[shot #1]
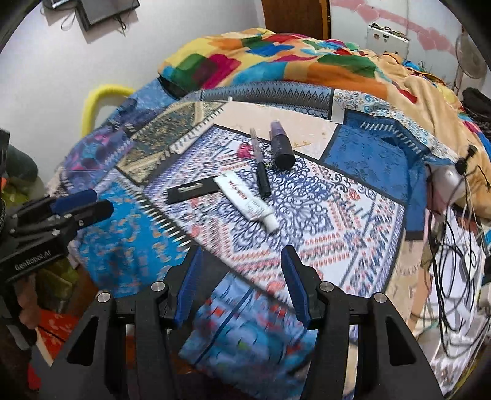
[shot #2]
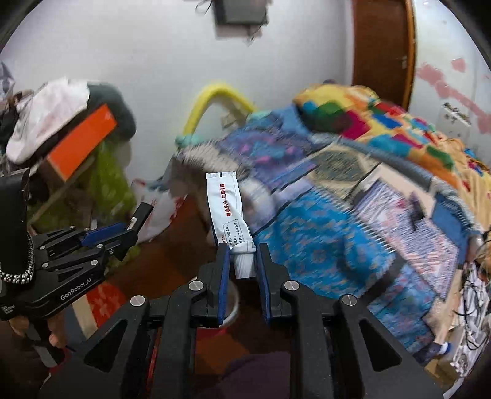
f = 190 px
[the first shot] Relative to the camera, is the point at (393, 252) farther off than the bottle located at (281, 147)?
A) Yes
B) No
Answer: B
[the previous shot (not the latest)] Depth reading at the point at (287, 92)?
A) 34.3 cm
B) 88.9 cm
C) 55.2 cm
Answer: A
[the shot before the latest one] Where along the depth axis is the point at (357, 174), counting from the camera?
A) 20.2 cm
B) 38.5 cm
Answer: A
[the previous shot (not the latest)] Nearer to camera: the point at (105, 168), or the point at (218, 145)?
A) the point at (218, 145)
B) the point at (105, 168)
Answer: A
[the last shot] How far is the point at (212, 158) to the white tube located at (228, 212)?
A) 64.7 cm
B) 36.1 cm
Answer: B
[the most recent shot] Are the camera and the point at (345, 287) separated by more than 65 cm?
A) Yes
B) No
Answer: B
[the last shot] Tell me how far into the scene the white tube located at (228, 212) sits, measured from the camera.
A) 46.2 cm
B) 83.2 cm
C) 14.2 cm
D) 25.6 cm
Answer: C
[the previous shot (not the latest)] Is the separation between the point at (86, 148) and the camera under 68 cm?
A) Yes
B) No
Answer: A
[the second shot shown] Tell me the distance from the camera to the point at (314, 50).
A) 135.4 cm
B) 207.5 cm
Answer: A
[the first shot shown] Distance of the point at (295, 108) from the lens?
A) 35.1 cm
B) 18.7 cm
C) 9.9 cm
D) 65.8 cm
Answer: A
